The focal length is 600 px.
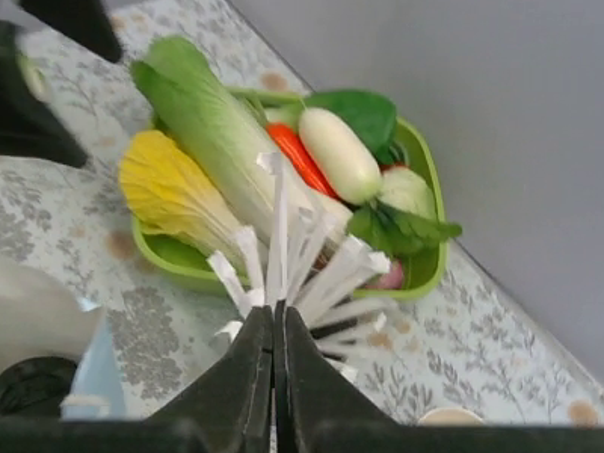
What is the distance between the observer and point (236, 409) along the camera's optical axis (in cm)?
8.2

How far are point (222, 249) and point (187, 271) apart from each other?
54 millimetres

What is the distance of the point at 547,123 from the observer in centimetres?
64.2

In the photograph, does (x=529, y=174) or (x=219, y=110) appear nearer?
(x=219, y=110)

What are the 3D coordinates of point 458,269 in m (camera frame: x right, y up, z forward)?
(0.202, -0.056, 0.777)

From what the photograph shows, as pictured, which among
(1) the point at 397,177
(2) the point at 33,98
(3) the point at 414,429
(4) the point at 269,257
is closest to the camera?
(3) the point at 414,429

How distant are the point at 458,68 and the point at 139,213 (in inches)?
15.77

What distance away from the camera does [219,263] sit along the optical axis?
0.48 meters

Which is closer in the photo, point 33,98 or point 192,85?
point 33,98

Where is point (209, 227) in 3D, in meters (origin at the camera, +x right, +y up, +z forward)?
(-0.100, -0.001, 0.633)

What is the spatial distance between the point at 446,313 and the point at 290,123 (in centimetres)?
30.1

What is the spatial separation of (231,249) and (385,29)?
35.4 centimetres

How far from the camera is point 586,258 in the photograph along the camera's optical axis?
67.3 centimetres

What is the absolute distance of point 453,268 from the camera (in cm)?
77.6

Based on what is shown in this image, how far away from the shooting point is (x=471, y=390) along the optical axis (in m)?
0.68

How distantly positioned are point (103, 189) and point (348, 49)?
38.3 centimetres

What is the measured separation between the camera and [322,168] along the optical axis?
67.4 centimetres

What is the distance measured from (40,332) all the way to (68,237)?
0.27m

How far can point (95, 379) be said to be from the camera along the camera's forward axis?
0.37 metres

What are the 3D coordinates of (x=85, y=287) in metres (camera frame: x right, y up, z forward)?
(-0.241, -0.068, 0.649)

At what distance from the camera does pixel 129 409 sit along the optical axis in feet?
1.93

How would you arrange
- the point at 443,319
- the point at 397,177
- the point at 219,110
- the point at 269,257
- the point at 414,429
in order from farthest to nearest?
the point at 443,319 → the point at 397,177 → the point at 219,110 → the point at 269,257 → the point at 414,429

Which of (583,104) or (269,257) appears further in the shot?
(583,104)
